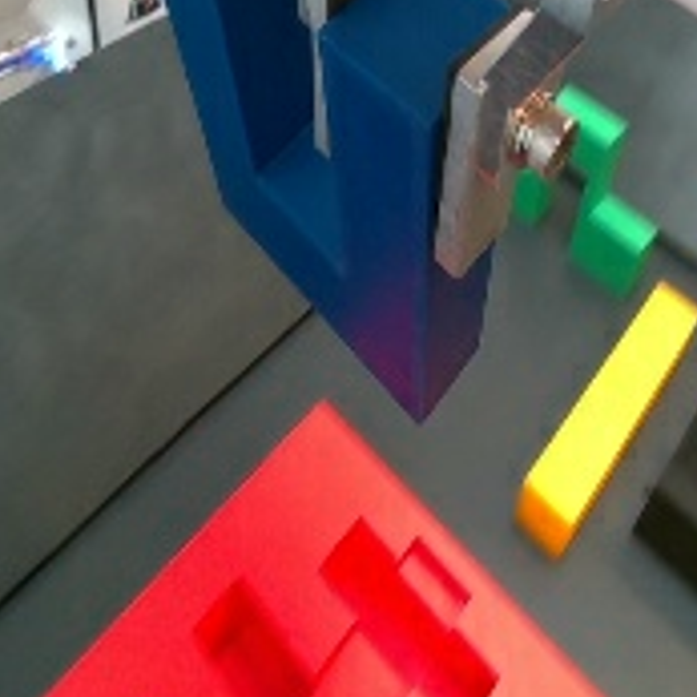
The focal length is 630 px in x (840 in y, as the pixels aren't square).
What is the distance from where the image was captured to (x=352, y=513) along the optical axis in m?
0.387

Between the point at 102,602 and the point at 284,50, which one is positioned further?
the point at 102,602

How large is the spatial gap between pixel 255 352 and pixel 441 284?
0.364m

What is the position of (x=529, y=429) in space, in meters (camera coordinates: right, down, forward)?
(0.140, 0.046, 0.484)

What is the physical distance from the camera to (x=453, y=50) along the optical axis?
0.120 meters

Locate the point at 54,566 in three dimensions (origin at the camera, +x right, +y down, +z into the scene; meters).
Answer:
(-0.194, 0.107, 0.426)

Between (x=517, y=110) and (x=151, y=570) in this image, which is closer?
(x=517, y=110)

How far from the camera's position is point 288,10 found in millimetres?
177

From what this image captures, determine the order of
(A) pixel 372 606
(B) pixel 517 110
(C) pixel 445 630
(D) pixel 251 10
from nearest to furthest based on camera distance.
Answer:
(B) pixel 517 110 → (D) pixel 251 10 → (C) pixel 445 630 → (A) pixel 372 606

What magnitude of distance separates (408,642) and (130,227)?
283 millimetres

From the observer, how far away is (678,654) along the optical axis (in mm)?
401

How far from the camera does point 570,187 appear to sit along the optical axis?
629mm

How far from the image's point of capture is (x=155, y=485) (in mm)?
456

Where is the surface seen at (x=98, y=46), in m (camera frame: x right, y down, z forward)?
(-0.219, -0.200, 0.549)

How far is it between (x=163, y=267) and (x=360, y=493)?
19.4cm

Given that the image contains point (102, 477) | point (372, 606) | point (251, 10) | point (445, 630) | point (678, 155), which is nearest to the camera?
point (251, 10)

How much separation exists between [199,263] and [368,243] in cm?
34.5

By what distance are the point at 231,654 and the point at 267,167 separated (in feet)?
0.871

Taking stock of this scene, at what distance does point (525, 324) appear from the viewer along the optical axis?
21.15 inches

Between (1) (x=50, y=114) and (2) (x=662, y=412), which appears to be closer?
(1) (x=50, y=114)

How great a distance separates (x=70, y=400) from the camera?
16.87 inches

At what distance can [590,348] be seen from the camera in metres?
0.525
